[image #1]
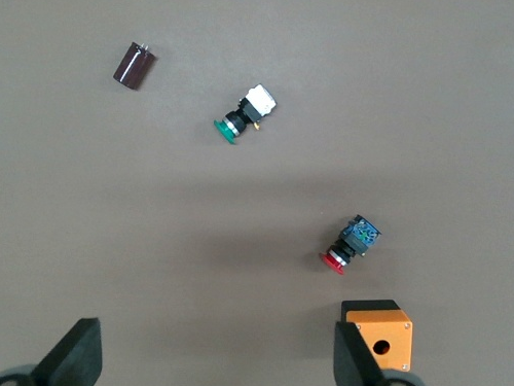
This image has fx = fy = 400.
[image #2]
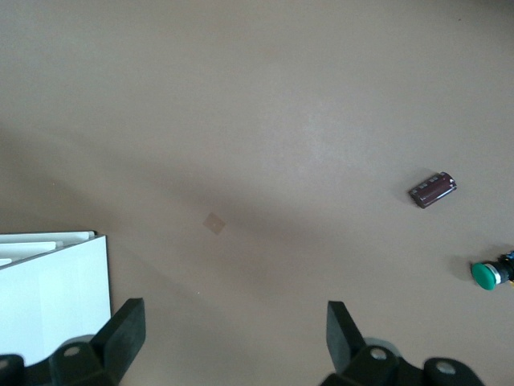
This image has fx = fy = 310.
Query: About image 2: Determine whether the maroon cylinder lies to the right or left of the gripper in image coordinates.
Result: right
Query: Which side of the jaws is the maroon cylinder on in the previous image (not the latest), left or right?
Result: left
